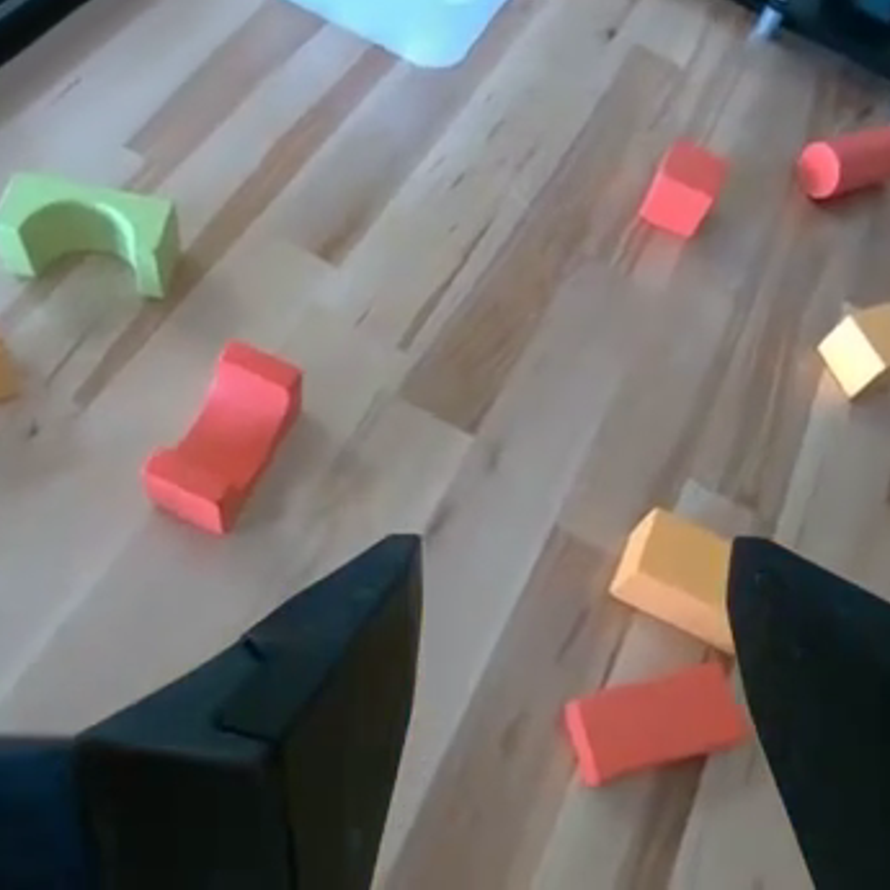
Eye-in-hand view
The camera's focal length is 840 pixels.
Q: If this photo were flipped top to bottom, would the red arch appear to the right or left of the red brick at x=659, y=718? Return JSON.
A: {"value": "left"}
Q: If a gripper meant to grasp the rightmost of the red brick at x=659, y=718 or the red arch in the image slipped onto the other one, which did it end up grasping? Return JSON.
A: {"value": "the red arch"}
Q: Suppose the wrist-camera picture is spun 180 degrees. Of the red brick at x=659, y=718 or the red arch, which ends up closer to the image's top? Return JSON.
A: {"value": "the red brick"}
